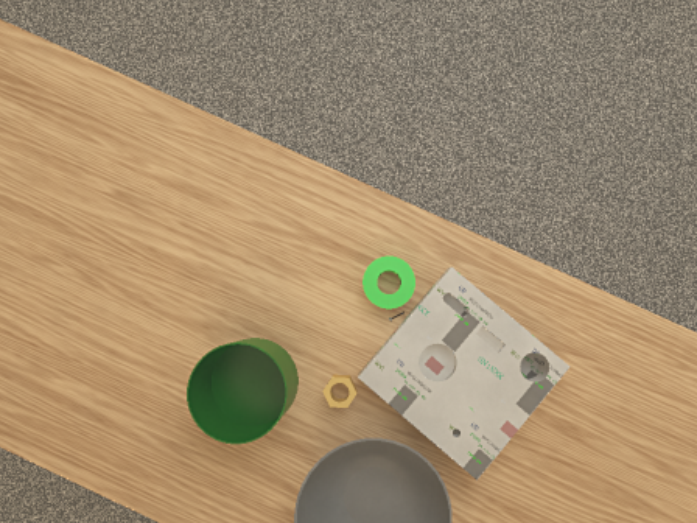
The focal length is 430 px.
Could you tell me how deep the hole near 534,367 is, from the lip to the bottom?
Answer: around 3.3 cm
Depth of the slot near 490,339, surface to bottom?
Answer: around 0.6 cm
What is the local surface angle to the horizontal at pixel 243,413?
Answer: around 1°
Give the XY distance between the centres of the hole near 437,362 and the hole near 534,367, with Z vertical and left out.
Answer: around 12.3 cm
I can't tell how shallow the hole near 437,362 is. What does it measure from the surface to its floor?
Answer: around 1.0 cm
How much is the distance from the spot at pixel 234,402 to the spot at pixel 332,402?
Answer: around 13.2 cm
